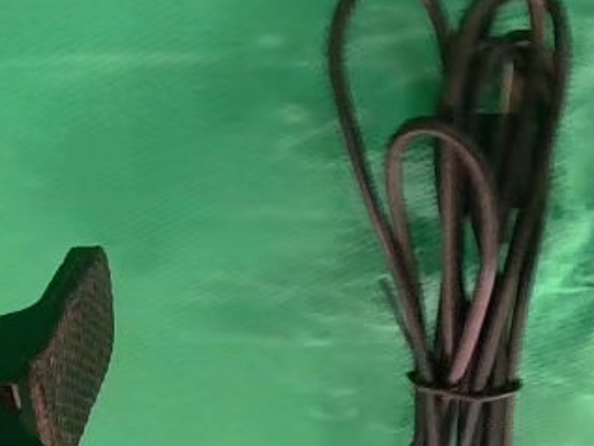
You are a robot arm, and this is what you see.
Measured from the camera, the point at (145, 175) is 156 millimetres away.
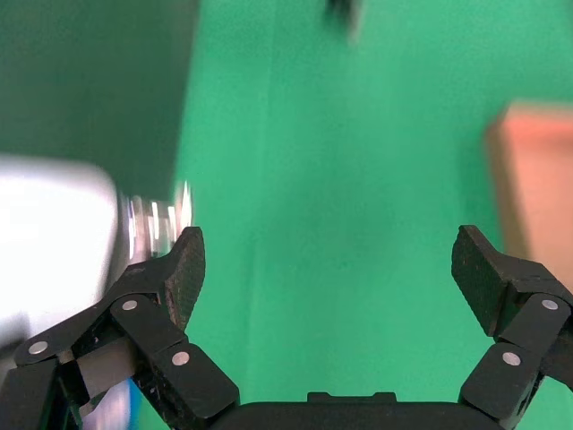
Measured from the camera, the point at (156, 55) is 474 millimetres away.
